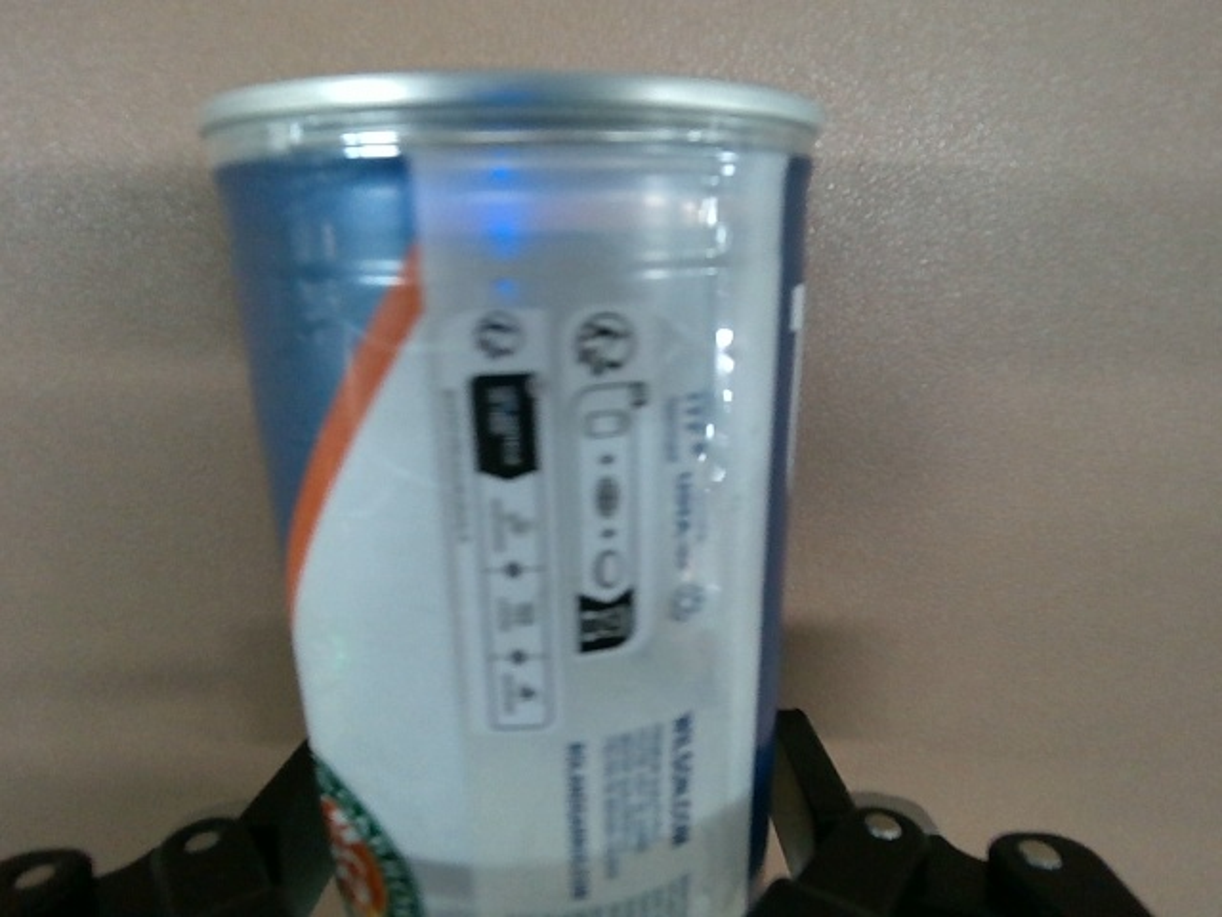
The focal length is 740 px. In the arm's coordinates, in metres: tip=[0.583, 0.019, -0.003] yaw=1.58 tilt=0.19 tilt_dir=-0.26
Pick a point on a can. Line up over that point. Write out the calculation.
Can: pixel (520, 285)
Spot straight below the gripper: (566, 730)
Gap right in the image ≈ 0.005 m (measured in the arm's xy plane; from this camera angle, the point appears left of the landing spot)
Gap up in the image ≈ 0.101 m
Image right, in the arm's axes = (cos(yaw), sin(yaw)) = (cos(1.58), sin(1.58)) = (-0.009, 1.000)
Image up, in the arm's axes = (-sin(yaw), cos(yaw)) = (-1.000, -0.009)
Move = gap right × image right + gap up × image up = 0.005 × (-0.009, 1.000) + 0.101 × (-1.000, -0.009) = (-0.101, 0.004) m
New position = tip + move = (0.583, 0.019) + (-0.101, 0.004) = (0.482, 0.023) m
Distance to move = √((-0.101)² + 0.004²) = 0.101 m
Lined up to begin with (within 0.02 m)? 0.101 ≥ 0.02, so no
